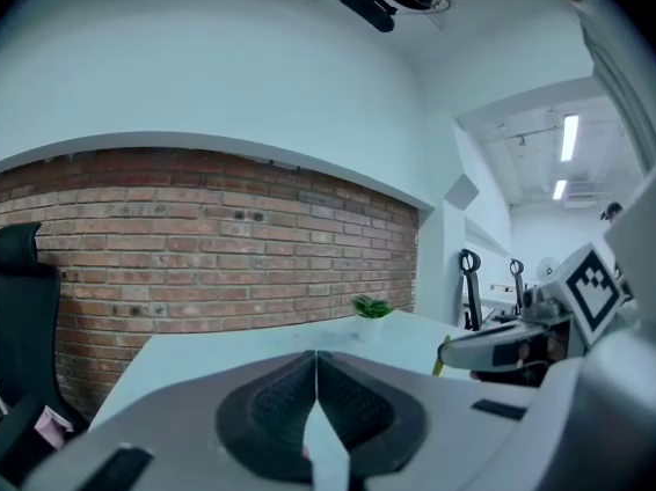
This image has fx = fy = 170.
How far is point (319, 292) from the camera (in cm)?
77.2
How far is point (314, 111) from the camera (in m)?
0.561
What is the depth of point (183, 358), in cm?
39.3
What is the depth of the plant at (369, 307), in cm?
60.4
